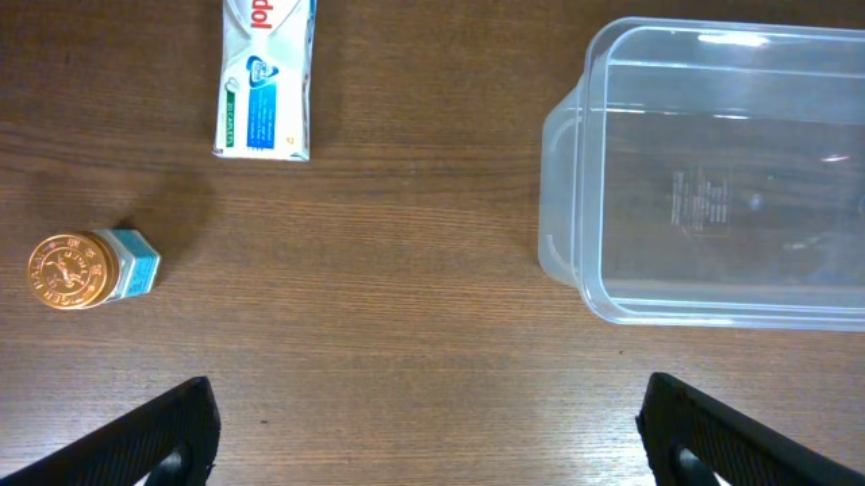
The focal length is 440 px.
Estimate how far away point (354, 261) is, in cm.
27.9
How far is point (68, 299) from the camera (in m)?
0.215
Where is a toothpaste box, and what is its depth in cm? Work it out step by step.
Location: (262, 122)
Edge pixels: (222, 76), (309, 80)
Apparent span = √((309 - 222)² + (80 - 76)²) = 87 px
Real span ≈ 4.6 cm
Distance from the camera = focal length · real span / apparent span = 440 · 4.6 / 87 = 23.3 cm
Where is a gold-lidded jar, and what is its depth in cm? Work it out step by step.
Location: (73, 267)
Edge pixels: (72, 234), (72, 308)
Apparent span = 308 - 234 = 74 px
Real span ≈ 3.7 cm
Distance from the camera = focal length · real span / apparent span = 440 · 3.7 / 74 = 22.0 cm
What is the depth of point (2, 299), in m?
0.262
